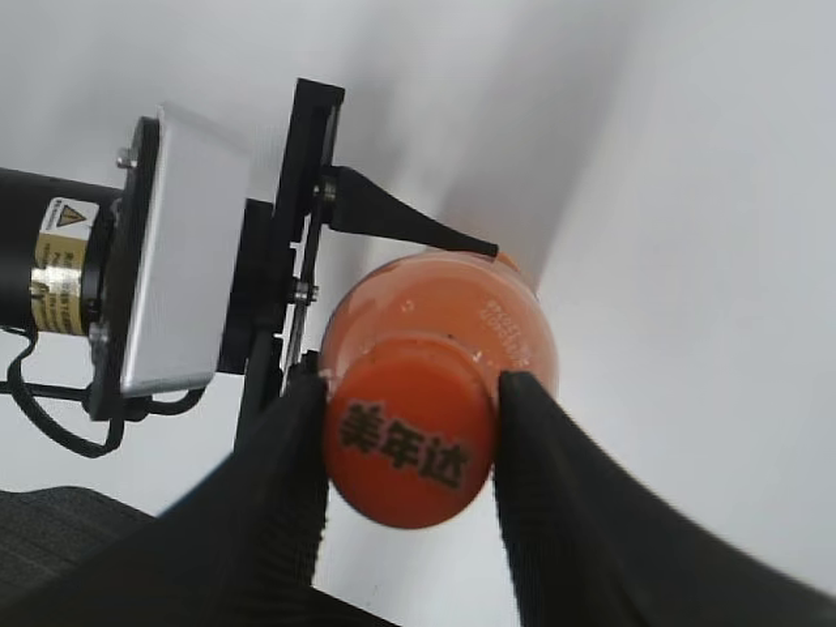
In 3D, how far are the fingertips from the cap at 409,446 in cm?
1.8 cm.
